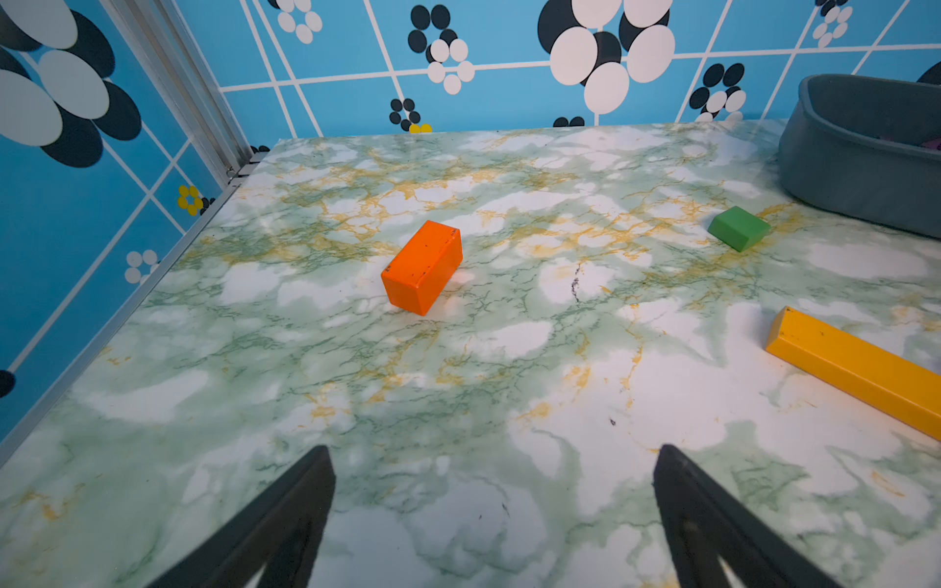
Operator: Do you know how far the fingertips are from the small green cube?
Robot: 10.9 inches
